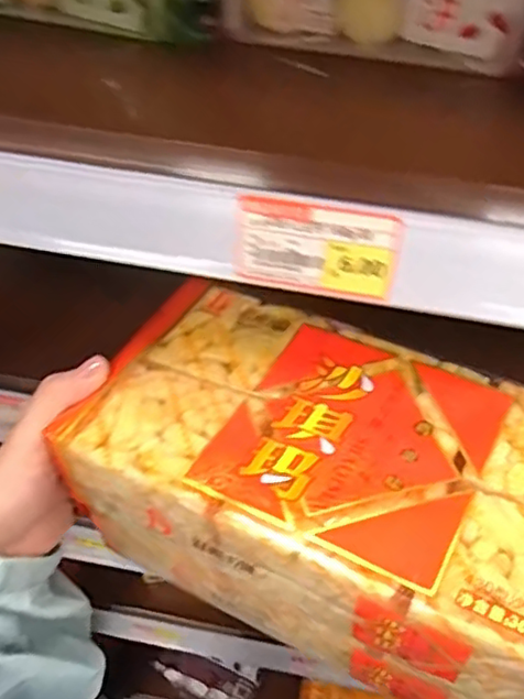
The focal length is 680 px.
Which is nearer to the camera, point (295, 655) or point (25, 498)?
point (25, 498)

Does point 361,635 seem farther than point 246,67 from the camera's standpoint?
No

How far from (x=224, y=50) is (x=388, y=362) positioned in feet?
0.661

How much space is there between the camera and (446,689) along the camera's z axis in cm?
26.7

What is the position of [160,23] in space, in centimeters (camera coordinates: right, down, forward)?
(-5.2, -17.0, 37.4)

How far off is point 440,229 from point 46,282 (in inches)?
16.71

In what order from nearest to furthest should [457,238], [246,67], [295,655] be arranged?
[457,238], [246,67], [295,655]

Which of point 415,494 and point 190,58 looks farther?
point 190,58

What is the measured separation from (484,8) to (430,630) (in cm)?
28.9

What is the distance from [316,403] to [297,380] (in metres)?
0.016

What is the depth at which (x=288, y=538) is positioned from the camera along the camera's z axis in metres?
0.250

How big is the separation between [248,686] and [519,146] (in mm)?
979

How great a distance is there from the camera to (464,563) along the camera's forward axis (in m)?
0.241

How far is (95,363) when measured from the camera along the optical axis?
0.315 meters

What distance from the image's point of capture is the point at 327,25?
36.6 cm

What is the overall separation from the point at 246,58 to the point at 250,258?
14.0 cm

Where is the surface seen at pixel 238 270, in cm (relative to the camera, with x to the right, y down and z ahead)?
(-1.0, -3.5, 31.2)

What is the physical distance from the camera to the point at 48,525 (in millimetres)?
335

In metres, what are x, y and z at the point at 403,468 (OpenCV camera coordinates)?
(0.058, 0.049, 0.269)

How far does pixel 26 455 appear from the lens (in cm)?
29.8

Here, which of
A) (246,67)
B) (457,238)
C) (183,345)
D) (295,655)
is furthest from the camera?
(295,655)

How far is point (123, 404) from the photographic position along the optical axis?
0.994 ft

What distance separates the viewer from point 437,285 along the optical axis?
0.295m
